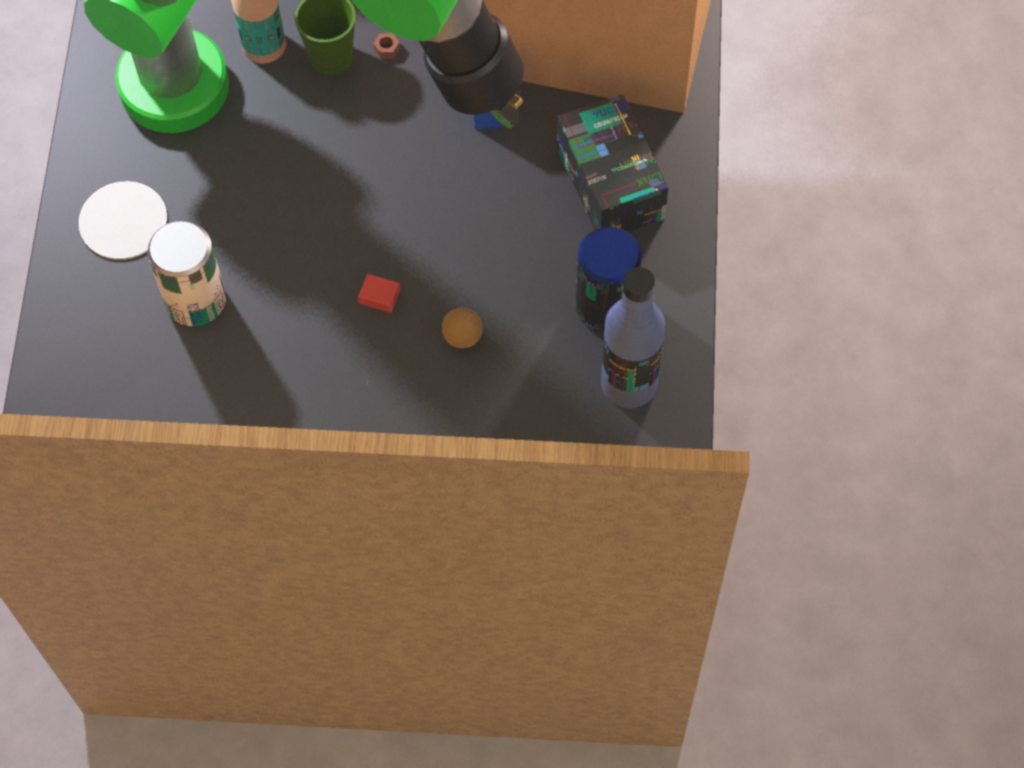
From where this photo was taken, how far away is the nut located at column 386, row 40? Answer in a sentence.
The nut located at column 386, row 40 sits 2.38 m from the camera.
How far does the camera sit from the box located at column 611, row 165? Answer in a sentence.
The distance between the camera and the box located at column 611, row 165 comes out to 2.23 m.
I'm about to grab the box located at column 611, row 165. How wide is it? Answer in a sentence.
The physical width of the box located at column 611, row 165 comes out to 0.09 m.
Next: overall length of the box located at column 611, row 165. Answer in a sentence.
The maximum extent of the box located at column 611, row 165 is roughly 0.14 m.
